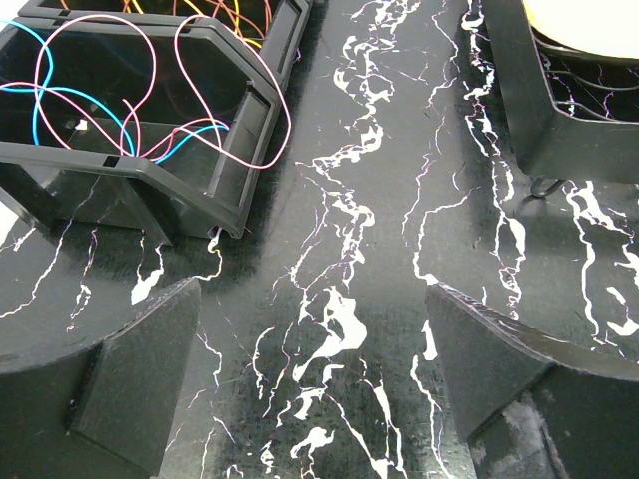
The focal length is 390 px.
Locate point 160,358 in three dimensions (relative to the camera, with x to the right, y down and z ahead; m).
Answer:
(-0.046, 0.034, 0.112)

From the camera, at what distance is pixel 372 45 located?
363 mm

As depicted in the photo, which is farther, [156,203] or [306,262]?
[306,262]

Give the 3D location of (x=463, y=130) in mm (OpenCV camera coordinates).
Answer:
(112, -85, 303)

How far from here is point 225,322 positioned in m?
0.229

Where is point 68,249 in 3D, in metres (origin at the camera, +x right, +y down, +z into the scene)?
(-0.168, 0.007, 0.259)

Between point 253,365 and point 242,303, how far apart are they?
0.126 ft

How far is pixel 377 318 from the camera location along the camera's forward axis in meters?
0.227

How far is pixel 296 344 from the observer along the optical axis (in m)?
0.221

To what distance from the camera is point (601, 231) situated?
0.252m

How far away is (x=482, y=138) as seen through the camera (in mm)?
298

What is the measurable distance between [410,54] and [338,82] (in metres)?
0.076

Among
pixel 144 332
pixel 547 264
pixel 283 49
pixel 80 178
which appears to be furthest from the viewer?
pixel 283 49

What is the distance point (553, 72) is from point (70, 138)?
38.2 cm

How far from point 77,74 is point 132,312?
0.260 meters

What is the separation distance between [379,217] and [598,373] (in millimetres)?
201

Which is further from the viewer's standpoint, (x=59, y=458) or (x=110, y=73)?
(x=110, y=73)

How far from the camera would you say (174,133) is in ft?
1.011

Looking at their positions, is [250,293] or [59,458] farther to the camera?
[250,293]

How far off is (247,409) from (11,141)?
0.765 feet

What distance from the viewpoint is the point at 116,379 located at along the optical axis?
8.8 cm

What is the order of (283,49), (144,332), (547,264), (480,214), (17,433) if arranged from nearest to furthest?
(17,433) → (144,332) → (547,264) → (480,214) → (283,49)

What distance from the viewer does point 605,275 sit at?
0.236 meters
